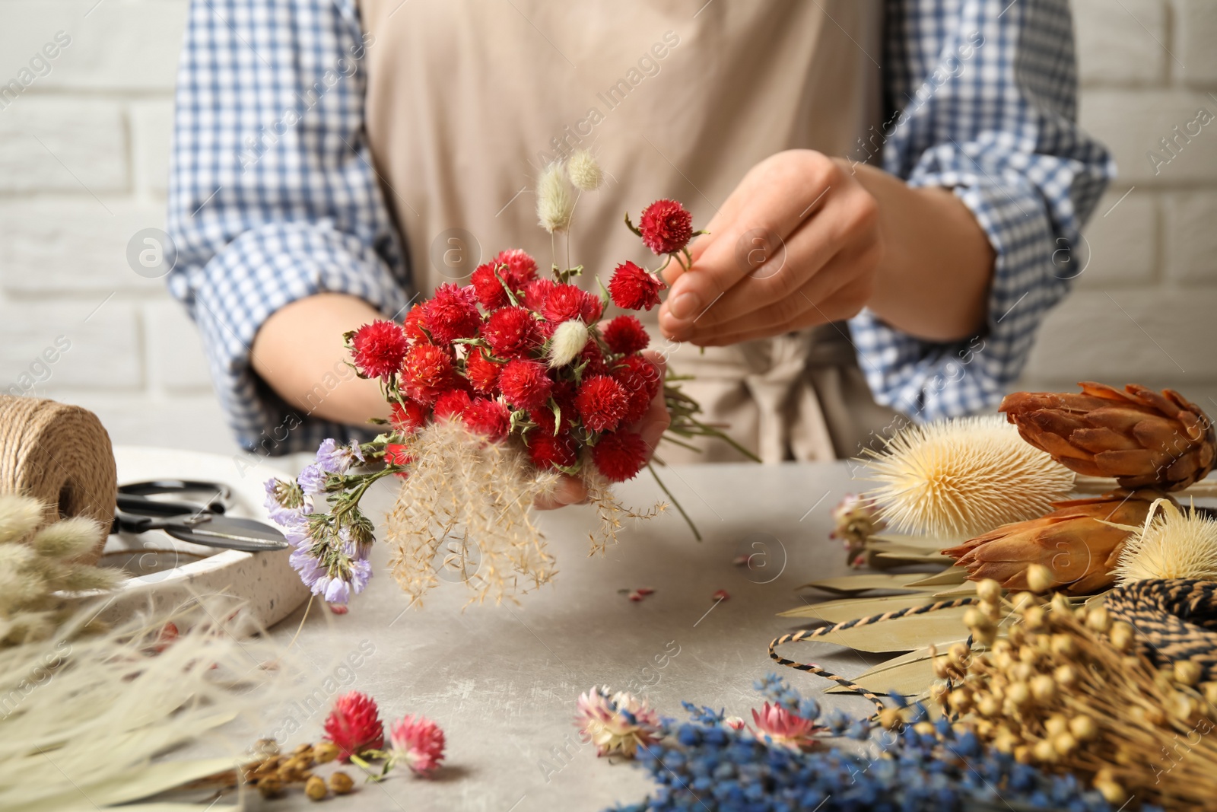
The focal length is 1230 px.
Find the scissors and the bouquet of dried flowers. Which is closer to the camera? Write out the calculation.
Scissors: pixel (192, 517), depth ≈ 64.4 cm
Bouquet of dried flowers: pixel (494, 416), depth ≈ 54.6 cm
Depths: 54.6 < 64.4
Closer to the camera: bouquet of dried flowers
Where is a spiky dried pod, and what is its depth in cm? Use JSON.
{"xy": [961, 479], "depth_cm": 57.2}
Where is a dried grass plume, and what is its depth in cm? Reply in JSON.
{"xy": [481, 515], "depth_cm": 54.2}
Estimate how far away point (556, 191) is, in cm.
58.2
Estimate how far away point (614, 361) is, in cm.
57.5
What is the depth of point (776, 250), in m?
0.66
